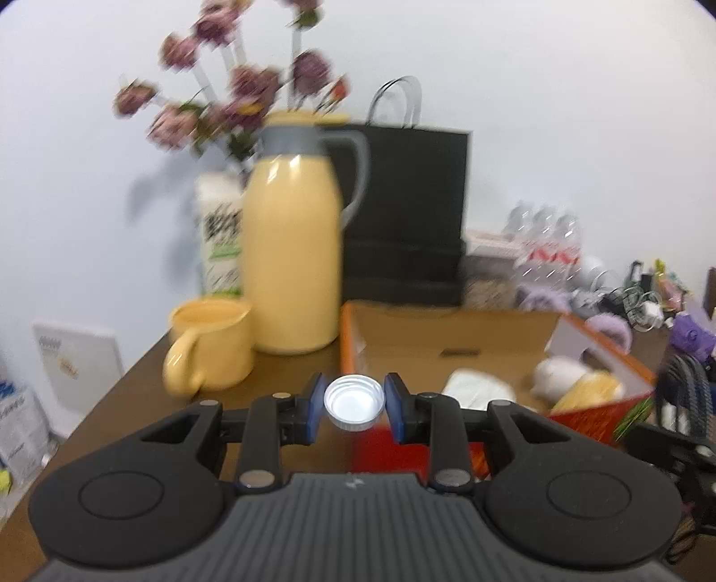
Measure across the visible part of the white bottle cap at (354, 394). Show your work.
Actual span ≈ 2.4 cm
Edges: (354, 374), (354, 432)
Span in pixels = 432 − 374 = 58 px
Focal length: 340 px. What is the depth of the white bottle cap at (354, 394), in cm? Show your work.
Distance from the camera = focal length × actual span ÷ span in pixels = 340 × 2.4 ÷ 58 = 14.1 cm
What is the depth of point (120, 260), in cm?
66.9
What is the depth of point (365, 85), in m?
0.56
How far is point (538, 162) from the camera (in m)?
0.60
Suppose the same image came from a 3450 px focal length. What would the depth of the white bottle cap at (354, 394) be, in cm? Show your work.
Distance from the camera = focal length × actual span ÷ span in pixels = 3450 × 2.4 ÷ 58 = 142.8 cm
